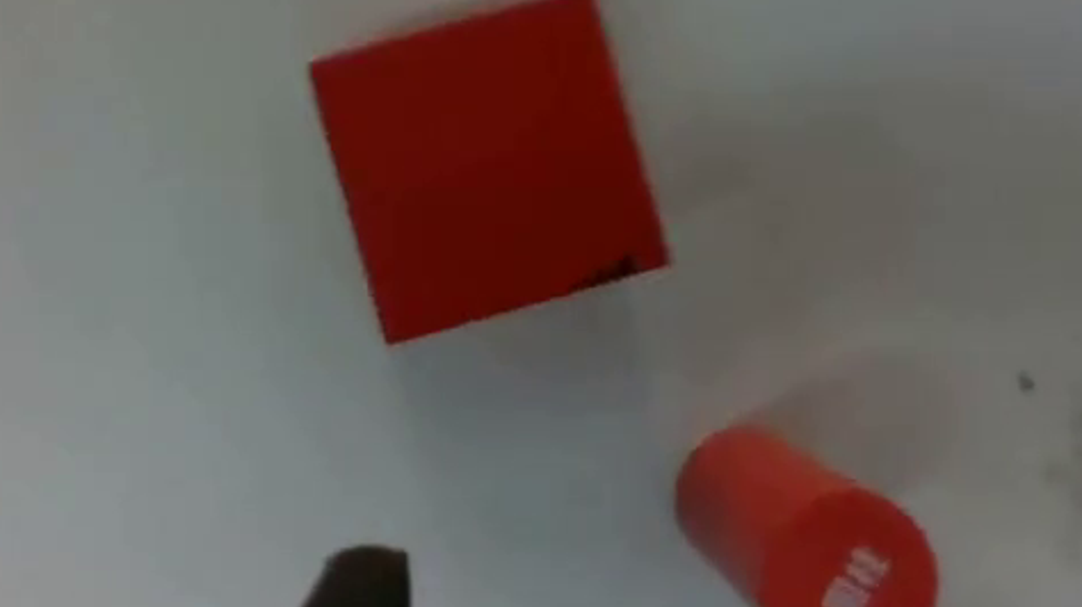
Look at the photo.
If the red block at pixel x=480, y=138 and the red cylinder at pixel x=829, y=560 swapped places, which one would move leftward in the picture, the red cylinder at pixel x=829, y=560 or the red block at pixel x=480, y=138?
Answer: the red cylinder
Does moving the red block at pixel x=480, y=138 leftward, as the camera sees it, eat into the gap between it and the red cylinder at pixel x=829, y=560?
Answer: no
